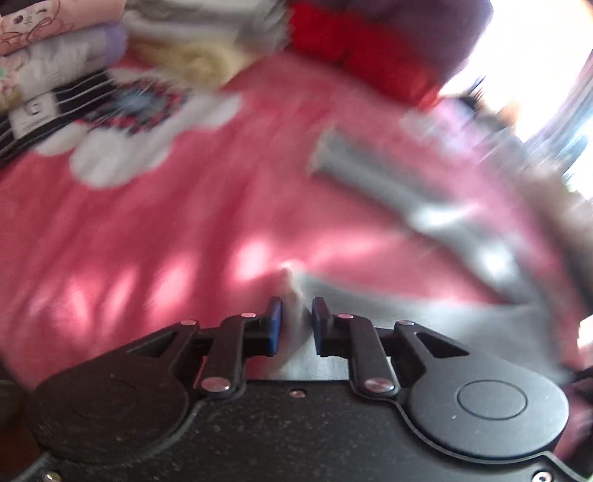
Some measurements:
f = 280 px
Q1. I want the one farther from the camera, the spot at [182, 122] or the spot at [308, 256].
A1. The spot at [182, 122]

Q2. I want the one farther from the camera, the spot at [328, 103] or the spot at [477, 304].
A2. The spot at [328, 103]

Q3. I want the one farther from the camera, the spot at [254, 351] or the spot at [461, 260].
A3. The spot at [461, 260]

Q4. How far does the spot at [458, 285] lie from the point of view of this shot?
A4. ~0.243m

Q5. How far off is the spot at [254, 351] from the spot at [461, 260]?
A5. ~0.264m

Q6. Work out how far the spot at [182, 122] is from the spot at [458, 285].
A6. ~0.314m

